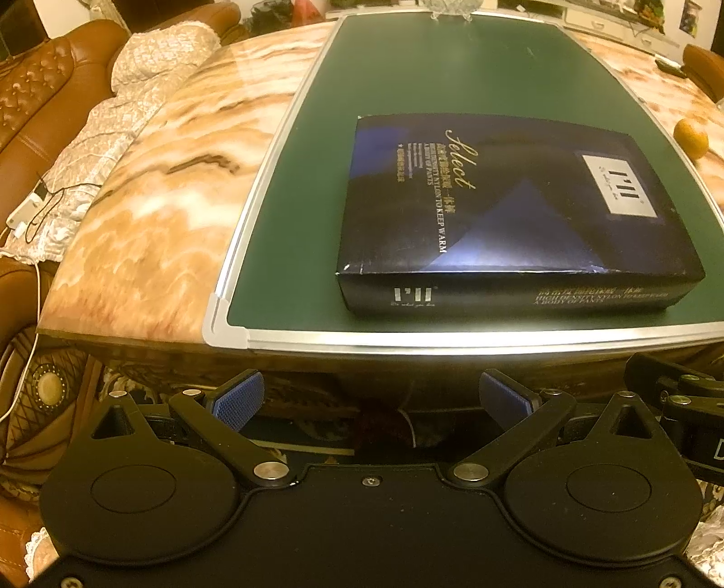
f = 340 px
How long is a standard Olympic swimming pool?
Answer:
A standard Olympic swimming pool is 50 metres long.
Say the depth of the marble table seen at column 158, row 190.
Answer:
That's 37.1 centimetres.
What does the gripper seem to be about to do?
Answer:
Probably pick up or move the box.
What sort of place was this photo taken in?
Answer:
It looks like a living room with brown leather seating around a table.
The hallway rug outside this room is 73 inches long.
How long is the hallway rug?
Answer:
73 inches.
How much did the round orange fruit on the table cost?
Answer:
I can't tell its price from a photo.
